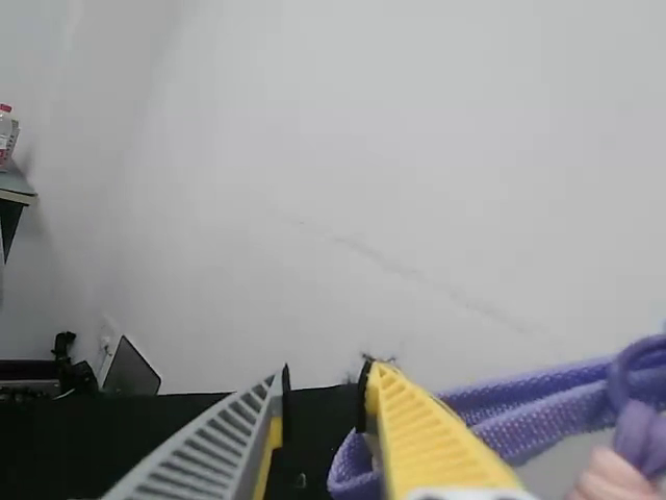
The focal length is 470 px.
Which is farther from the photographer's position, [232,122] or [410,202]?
[232,122]

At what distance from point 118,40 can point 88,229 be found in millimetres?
538

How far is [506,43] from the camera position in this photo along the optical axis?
2.226 feet

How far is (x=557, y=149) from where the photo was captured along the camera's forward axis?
0.62 meters

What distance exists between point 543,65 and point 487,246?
0.837 feet

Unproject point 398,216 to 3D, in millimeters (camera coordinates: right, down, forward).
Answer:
(126, -49, 785)

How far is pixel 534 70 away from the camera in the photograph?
64.9 centimetres

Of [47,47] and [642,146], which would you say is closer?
[642,146]

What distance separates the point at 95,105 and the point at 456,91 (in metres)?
1.04

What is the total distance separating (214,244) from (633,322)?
0.81 metres

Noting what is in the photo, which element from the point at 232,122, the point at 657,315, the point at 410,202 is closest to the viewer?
the point at 657,315

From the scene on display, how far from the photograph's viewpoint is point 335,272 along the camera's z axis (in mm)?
861

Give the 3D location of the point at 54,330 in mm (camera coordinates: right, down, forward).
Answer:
(-817, 260, 1454)

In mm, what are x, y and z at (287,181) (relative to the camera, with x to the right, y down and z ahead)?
(-69, -129, 952)

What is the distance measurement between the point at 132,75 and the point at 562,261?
3.936ft

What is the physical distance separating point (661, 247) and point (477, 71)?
0.35m

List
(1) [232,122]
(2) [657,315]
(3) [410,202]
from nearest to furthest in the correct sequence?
(2) [657,315] → (3) [410,202] → (1) [232,122]

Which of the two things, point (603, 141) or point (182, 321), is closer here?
point (603, 141)

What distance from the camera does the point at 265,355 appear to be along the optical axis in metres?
0.95

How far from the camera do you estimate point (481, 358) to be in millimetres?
682

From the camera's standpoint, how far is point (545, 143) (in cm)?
63.5

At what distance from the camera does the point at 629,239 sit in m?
0.56

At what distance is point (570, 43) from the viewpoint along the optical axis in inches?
24.37
